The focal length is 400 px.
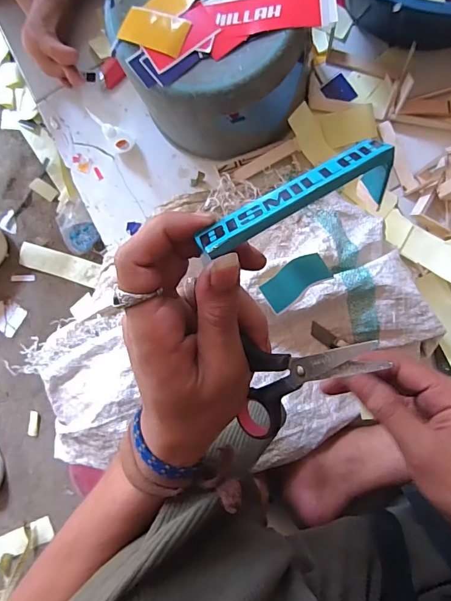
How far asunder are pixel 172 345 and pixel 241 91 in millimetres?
338

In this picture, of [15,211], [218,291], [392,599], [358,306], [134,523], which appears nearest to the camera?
[218,291]

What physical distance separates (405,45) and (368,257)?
31.1 cm

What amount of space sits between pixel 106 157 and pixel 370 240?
1.352 feet

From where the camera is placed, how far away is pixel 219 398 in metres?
0.219

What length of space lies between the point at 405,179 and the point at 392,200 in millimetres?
33

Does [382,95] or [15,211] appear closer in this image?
[382,95]

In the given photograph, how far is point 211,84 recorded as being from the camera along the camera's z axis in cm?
42.2

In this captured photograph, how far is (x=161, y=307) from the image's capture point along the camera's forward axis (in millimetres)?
199

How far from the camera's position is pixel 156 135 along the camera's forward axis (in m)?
0.602

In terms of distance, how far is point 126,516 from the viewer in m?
0.254

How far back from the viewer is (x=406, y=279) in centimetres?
48.0

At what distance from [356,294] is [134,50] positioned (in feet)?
1.233

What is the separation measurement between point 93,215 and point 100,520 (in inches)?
18.53

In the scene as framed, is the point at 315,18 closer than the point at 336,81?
Yes

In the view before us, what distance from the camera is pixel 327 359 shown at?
0.198 m

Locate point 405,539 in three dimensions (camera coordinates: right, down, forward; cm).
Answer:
(18.5, 24.3, 42.2)

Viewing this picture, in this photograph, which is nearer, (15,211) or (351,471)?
(351,471)

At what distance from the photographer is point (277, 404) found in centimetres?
23.7

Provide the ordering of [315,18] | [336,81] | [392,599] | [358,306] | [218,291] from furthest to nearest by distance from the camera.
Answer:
[336,81]
[358,306]
[315,18]
[392,599]
[218,291]

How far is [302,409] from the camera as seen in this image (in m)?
0.489

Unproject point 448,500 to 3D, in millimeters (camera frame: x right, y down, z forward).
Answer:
(139, 123, 251)

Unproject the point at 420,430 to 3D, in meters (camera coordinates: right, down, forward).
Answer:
(0.124, 0.082, 0.256)
